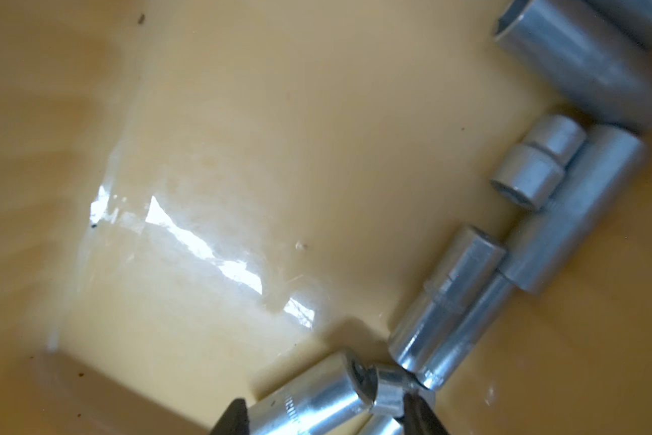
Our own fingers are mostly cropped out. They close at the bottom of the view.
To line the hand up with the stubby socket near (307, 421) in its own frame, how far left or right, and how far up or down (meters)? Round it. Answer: 0.01 to the left / 0.02 down
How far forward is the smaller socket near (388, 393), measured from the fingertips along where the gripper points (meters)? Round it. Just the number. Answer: 0.02
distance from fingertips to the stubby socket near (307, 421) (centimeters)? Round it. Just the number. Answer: 3
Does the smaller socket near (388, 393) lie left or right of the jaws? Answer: right
